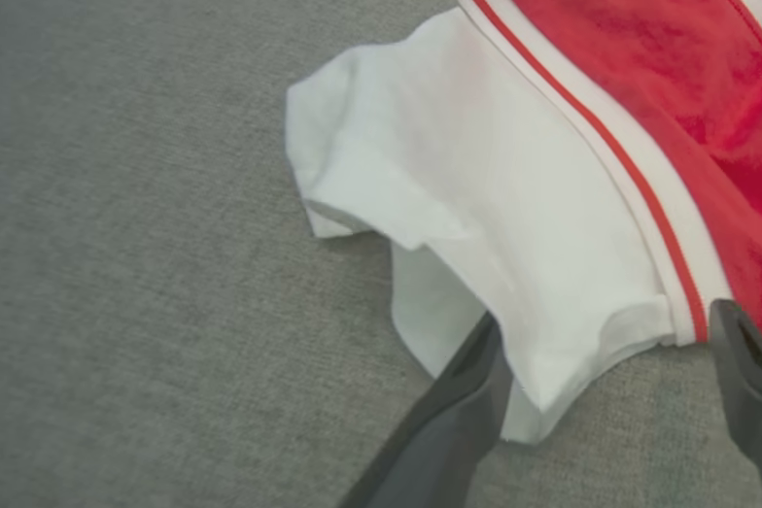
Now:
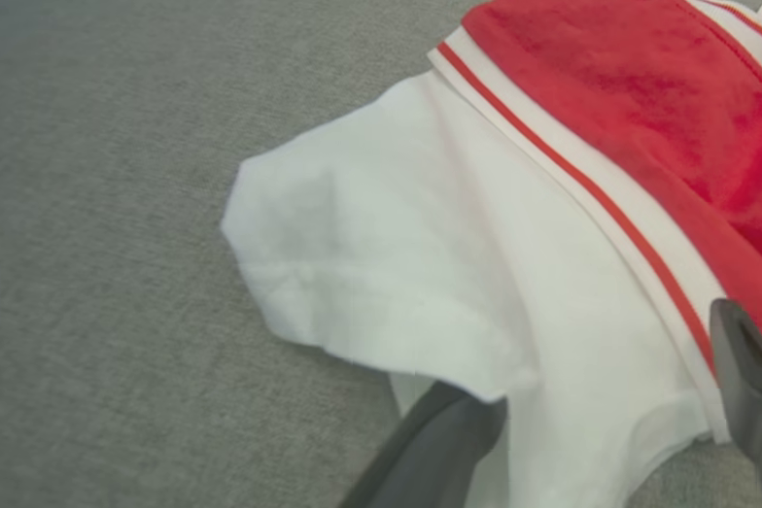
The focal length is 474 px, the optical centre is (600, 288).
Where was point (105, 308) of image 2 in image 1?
[146, 204]
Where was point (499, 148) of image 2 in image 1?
[516, 83]
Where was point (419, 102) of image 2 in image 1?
[448, 34]
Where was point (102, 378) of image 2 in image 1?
[145, 263]
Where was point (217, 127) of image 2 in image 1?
[247, 53]
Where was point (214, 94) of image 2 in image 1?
[242, 24]
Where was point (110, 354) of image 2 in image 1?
[152, 243]
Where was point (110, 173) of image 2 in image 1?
[145, 88]
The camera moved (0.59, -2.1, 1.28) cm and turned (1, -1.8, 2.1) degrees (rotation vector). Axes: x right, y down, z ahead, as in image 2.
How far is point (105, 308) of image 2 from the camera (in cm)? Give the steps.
Same point in image 1: (146, 204)
Lens distortion: too large to triangulate
Estimated depth ≈ 11.2 cm
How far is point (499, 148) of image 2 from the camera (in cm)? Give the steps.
Same point in image 1: (516, 83)
Lens distortion: small
Corrected for the turn = (516, 83) rotated by (-1, 1.8, -2.1) degrees = (525, 97)
Disparity in y = 97 - 148 = -51 px
Pixels from centre = 97 - 288 = -191 px
Depth = (focal length * move down - pixels from centre * move ahead) / disparity = (474 * (-2.1) - (-191) * 1.28) / (-51) = (-995.4 - (-244.48)) / (-51) = -750.92 / (-51) = 14.7 cm
